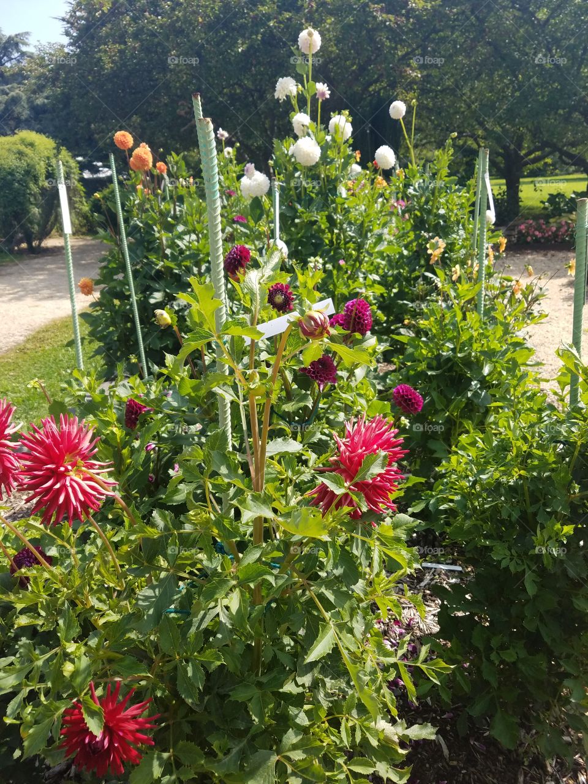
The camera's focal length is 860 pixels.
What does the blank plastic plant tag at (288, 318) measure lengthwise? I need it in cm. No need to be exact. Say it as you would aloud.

Fifteen centimetres

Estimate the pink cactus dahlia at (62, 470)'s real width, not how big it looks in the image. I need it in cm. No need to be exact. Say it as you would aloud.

Sixteen centimetres

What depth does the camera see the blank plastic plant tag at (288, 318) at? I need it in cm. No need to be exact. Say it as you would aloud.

One hundred thirty-two centimetres

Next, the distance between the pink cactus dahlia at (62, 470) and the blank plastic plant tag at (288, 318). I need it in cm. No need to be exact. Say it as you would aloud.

Forty-one centimetres

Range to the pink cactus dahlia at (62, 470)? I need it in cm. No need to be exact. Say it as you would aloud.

One hundred twenty-seven centimetres

